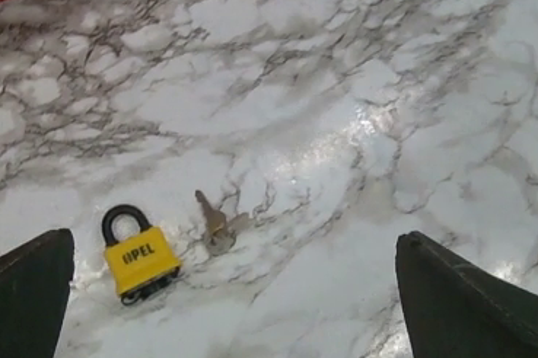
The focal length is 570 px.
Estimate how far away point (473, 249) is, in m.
0.459
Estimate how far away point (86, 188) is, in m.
0.432
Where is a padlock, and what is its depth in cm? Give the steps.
Position in the image: (145, 265)
Endpoints: (111, 210), (155, 290)
Size in the image = sqrt((155 - 111)^2 + (290 - 210)^2) = 91 px
Real size: about 6.7 cm
Distance = focal length * real size / size in the image = 570 * 6.7 / 91 = 42.0 cm
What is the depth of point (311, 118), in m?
0.464
